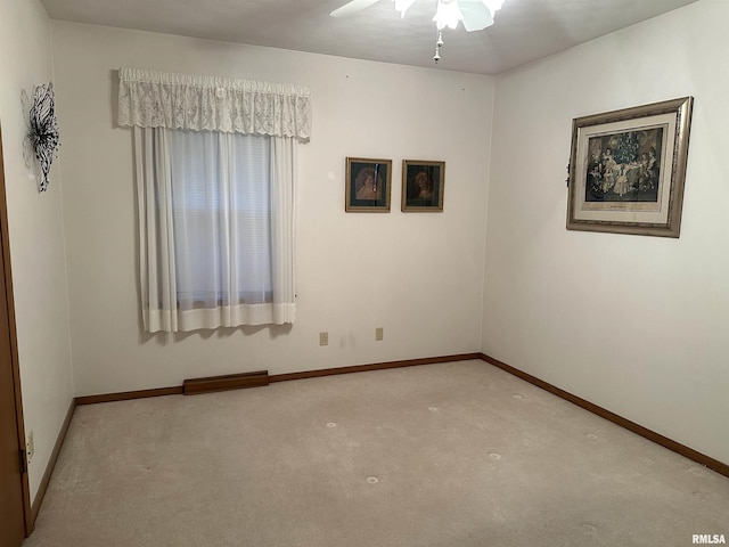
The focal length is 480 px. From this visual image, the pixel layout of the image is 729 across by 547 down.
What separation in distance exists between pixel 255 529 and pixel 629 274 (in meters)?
2.68

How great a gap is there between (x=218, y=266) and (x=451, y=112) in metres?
2.38

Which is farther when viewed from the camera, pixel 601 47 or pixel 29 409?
pixel 601 47

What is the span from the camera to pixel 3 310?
1.88 metres

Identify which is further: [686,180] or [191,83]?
[191,83]

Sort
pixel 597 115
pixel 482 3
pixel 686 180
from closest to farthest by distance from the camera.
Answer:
pixel 482 3 < pixel 686 180 < pixel 597 115

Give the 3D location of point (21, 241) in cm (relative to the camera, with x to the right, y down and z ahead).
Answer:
(-156, -15, 220)

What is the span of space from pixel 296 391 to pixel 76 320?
1.64 meters

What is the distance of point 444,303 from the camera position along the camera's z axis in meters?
4.46

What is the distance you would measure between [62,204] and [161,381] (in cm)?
142

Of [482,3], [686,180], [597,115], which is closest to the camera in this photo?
[482,3]

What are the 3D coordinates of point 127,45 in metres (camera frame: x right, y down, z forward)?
(-1.60, -1.54, 3.25)

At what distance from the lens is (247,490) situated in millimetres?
2422

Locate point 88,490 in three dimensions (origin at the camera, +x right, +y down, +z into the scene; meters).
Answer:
(-1.37, 1.07, 2.39)

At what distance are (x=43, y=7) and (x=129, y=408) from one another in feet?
8.52

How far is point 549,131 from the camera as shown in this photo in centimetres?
373

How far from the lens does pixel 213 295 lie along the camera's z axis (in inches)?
142

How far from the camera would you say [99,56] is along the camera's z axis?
3.20 metres

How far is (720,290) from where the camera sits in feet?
8.66

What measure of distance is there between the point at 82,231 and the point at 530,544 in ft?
10.7

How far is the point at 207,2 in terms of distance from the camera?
2773 mm

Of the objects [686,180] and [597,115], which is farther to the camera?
[597,115]

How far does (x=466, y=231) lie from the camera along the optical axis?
4453 millimetres
